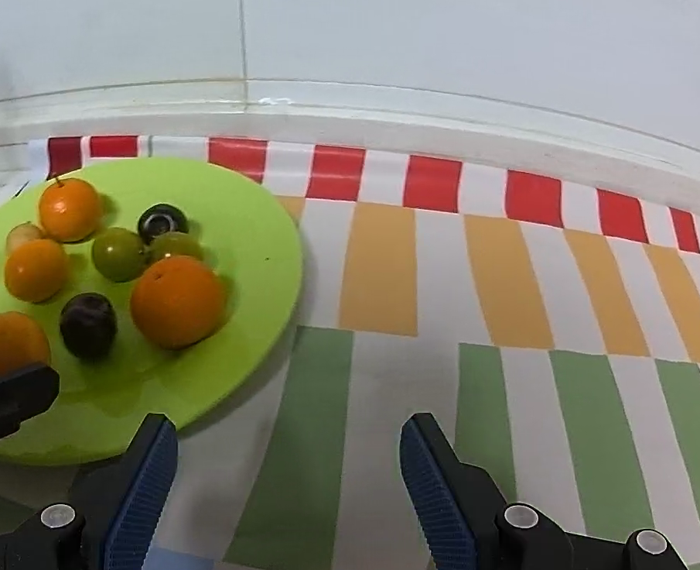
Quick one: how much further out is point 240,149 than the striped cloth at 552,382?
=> About 10.0 cm
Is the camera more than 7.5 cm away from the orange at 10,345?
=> Yes
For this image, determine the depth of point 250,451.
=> About 17.4 cm
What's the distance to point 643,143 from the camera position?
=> About 30.5 cm
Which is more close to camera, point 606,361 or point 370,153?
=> Point 606,361
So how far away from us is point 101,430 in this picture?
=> About 15.7 cm
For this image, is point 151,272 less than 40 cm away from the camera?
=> Yes
